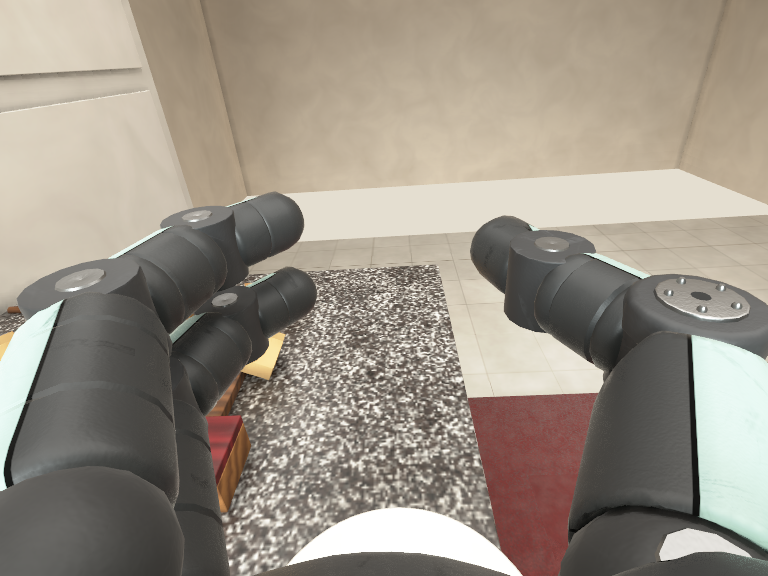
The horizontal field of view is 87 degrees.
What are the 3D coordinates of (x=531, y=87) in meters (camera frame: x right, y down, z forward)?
(1.600, -2.174, 4.388)

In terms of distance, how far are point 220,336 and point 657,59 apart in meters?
5.59

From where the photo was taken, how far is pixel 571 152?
15.486 feet

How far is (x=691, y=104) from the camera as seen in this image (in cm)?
444.5

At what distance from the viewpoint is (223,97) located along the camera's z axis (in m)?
4.49

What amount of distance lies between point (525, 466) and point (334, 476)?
124.1cm

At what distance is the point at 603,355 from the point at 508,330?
2317mm

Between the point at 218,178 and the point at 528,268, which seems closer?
the point at 528,268

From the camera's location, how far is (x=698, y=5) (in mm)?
4001

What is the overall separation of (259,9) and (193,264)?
500.4 centimetres

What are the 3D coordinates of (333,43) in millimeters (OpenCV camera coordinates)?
(-526, -2546, 4213)

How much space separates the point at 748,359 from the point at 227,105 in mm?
5231

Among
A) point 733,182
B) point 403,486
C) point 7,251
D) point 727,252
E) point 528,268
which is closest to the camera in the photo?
point 528,268

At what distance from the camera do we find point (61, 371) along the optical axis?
0.195 ft

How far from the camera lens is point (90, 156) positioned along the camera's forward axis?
1.29 meters

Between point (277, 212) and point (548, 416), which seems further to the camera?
point (548, 416)

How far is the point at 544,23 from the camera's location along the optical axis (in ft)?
13.44

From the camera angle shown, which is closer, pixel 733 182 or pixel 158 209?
pixel 158 209

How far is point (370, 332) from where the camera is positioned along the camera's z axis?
81.1cm

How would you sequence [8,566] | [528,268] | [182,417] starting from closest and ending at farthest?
[8,566] < [182,417] < [528,268]

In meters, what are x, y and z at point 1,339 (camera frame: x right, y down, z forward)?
(-0.675, 0.091, 0.714)

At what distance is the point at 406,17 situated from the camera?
4.09m

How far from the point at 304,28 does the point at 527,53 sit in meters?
2.33
